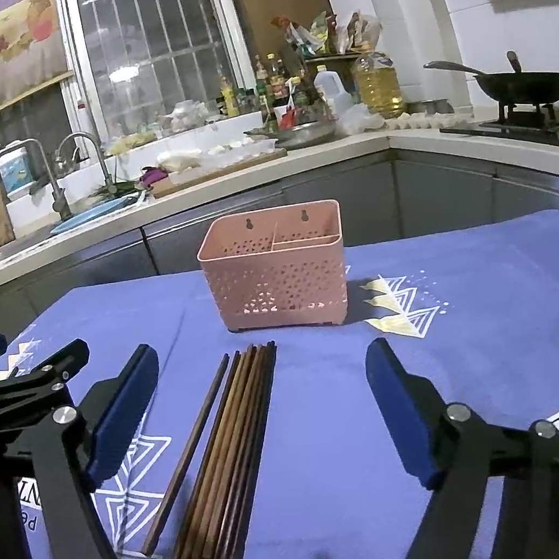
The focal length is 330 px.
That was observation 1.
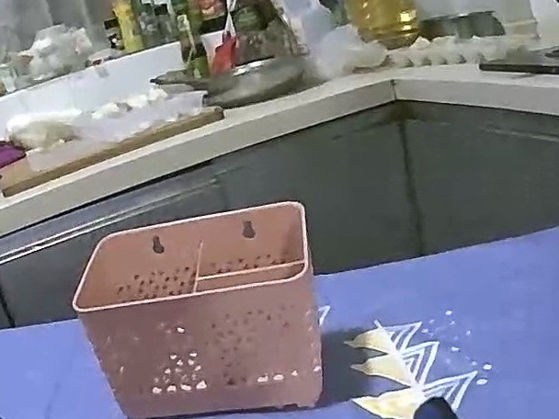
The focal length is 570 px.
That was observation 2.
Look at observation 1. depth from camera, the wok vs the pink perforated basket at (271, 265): farther
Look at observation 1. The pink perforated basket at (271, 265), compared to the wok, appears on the left side in the image.
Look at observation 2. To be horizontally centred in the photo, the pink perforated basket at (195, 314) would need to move right.
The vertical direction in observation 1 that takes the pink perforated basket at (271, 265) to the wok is up.
